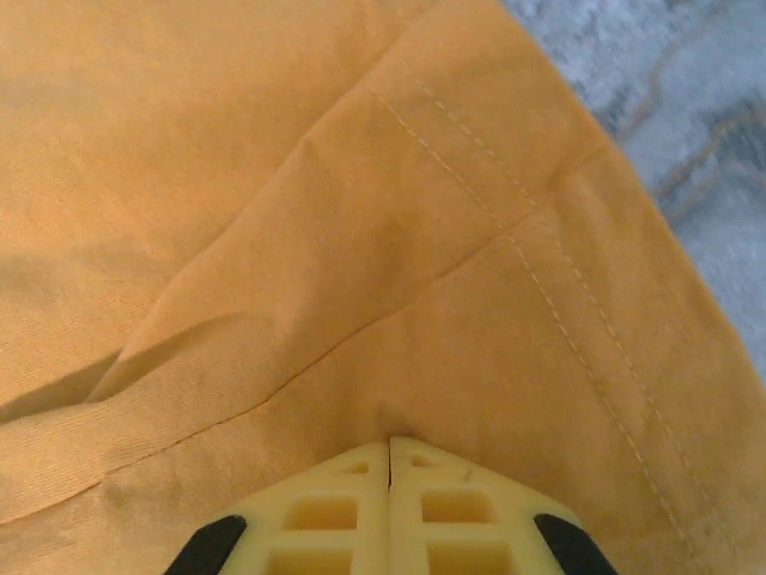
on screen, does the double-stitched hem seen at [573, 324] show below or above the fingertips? above
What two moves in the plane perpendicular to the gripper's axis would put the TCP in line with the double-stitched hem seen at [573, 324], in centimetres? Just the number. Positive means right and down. [3.9, -2.3]
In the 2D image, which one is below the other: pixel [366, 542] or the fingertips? pixel [366, 542]
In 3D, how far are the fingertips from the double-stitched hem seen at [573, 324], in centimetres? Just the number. 4.8
